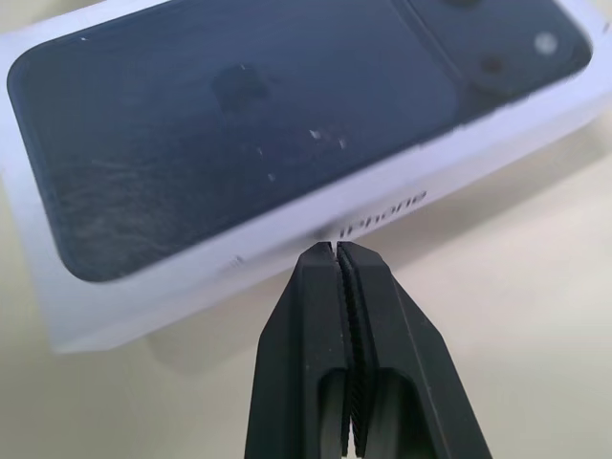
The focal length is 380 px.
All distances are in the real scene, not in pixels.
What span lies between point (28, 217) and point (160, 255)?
0.034 meters

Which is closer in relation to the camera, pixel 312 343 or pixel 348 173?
pixel 312 343

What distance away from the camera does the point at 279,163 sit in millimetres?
92

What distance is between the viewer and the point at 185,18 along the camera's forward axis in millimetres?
106

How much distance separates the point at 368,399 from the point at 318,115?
6.7cm

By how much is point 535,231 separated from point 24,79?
6.57 inches

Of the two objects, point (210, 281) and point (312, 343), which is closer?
point (312, 343)

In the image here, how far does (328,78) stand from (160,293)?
68 mm

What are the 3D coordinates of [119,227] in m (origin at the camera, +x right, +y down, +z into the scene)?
(-0.042, 0.000, 0.087)

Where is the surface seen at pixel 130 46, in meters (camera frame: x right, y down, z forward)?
(-0.047, -0.050, 0.103)

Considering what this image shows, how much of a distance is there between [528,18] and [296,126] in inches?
2.97

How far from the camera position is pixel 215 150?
3.67 inches

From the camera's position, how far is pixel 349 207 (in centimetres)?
9.0

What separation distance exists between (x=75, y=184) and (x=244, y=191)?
4.1 cm

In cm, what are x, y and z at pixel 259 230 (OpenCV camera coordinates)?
(-1.0, 0.0, 8.7)

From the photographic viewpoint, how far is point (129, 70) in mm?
100

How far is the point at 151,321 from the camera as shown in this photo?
3.50 inches

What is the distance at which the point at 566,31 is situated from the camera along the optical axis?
10.6 centimetres

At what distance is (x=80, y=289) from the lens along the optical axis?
0.083m

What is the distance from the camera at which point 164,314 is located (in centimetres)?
8.9
